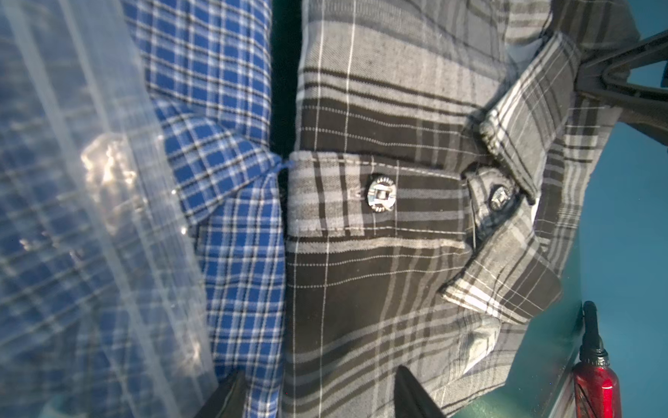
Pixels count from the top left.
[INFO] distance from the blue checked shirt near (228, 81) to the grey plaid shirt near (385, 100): 56 mm
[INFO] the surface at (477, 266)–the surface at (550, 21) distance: 147 mm
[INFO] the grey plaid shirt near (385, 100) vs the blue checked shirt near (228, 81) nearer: The blue checked shirt
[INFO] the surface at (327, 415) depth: 102 mm
